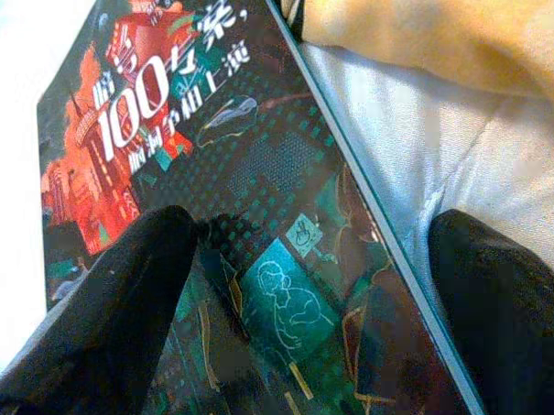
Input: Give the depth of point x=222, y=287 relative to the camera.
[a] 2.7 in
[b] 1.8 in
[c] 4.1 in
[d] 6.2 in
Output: [c] 4.1 in
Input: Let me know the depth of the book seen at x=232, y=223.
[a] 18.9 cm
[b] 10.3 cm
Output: [b] 10.3 cm
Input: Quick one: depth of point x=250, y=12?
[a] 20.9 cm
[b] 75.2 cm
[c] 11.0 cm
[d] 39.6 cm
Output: [c] 11.0 cm
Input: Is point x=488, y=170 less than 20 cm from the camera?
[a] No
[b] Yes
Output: [b] Yes
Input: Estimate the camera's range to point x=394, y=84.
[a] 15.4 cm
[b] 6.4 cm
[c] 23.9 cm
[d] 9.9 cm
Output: [d] 9.9 cm
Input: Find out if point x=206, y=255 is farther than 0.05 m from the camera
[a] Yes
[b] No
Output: [a] Yes
